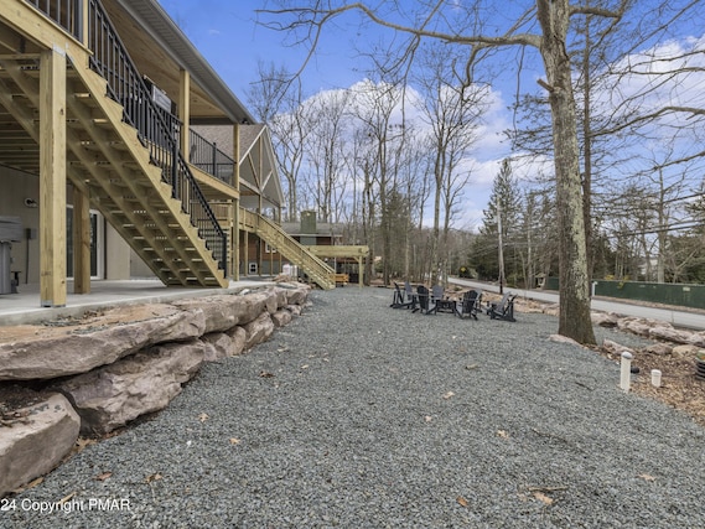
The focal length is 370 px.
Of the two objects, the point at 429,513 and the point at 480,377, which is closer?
the point at 429,513

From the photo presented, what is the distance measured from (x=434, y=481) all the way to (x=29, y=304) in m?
4.29

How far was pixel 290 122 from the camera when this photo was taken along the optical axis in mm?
29355

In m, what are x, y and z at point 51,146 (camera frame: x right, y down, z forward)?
(-2.86, -1.12, 3.62)

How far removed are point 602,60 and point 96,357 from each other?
1035cm

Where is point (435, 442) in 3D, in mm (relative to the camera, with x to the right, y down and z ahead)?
(673, 1439, 2924)

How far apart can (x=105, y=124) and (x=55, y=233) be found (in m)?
1.59

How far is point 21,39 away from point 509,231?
33.8 m

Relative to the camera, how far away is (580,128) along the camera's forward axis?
44.7 ft

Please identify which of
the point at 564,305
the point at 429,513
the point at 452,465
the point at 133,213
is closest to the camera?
the point at 429,513

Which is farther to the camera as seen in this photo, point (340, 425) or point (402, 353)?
point (402, 353)

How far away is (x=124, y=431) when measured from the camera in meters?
2.93

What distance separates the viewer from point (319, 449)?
280 cm

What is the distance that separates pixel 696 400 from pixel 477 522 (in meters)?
4.30

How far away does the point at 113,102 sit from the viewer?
173 inches

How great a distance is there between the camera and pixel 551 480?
2.45 metres

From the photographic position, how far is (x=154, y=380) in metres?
3.34

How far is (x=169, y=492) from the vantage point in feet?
7.42

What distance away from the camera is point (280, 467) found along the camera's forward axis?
253cm

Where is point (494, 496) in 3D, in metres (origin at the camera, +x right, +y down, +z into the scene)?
(0.91, 1.48, 2.29)

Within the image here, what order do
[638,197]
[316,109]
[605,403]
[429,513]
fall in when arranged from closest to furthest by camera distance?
[429,513] < [605,403] < [638,197] < [316,109]

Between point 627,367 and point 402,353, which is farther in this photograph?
point 402,353

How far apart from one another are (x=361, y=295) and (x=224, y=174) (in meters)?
8.07
